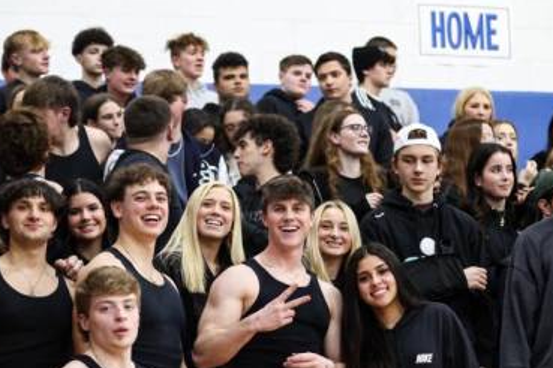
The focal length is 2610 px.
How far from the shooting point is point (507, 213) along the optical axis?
1241 centimetres

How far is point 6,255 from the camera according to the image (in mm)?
9420

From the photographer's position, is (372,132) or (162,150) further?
(372,132)

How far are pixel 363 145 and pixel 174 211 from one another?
1.49 metres

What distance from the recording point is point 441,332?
10143 mm

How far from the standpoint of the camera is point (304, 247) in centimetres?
1072

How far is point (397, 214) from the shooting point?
11289 millimetres

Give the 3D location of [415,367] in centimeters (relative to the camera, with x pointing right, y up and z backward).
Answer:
(54, -71, -1001)

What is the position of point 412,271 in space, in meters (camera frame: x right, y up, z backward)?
(0.57, -0.36, -10.83)

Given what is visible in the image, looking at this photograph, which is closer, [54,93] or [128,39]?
[54,93]

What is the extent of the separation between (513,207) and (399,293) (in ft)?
7.89

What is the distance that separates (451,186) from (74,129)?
6.17 feet

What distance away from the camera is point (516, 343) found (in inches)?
396

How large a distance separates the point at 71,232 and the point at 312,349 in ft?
3.61

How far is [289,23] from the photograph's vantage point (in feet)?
63.3

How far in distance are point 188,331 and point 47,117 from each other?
71.9 inches

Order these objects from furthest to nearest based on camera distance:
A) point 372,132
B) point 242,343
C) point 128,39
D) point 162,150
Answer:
point 128,39, point 372,132, point 162,150, point 242,343

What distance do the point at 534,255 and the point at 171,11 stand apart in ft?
29.7

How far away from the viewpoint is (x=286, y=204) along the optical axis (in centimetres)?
1003

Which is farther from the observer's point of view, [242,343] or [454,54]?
[454,54]

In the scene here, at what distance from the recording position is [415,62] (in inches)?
775

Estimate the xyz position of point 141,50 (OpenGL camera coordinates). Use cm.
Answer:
(-97, 97, -1876)

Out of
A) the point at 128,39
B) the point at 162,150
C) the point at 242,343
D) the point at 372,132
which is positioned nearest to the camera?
the point at 242,343
